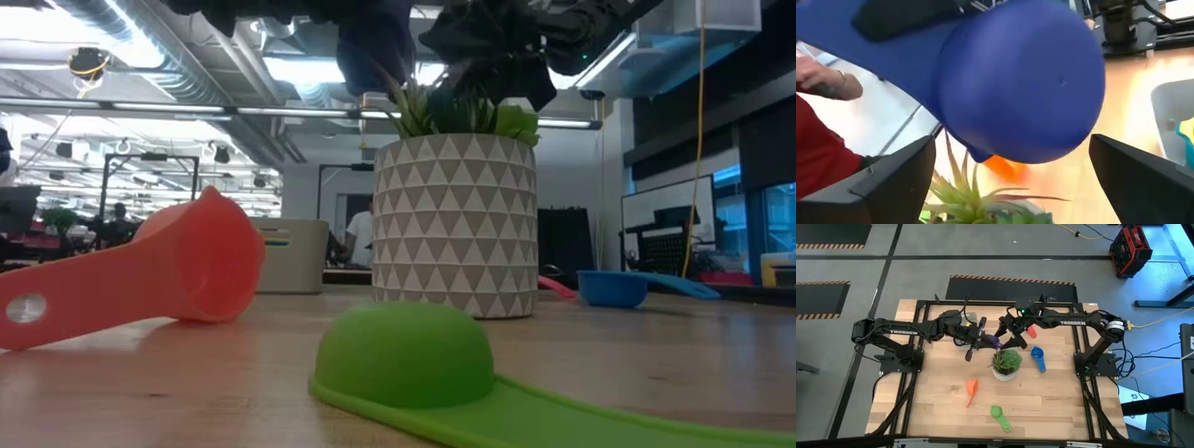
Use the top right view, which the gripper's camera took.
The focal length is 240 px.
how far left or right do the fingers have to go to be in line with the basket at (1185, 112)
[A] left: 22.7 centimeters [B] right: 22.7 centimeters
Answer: B
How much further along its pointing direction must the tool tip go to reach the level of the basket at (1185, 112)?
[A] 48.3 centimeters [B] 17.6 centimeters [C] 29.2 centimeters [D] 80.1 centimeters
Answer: B
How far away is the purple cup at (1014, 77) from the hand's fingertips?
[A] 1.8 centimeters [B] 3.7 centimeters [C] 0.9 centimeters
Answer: B
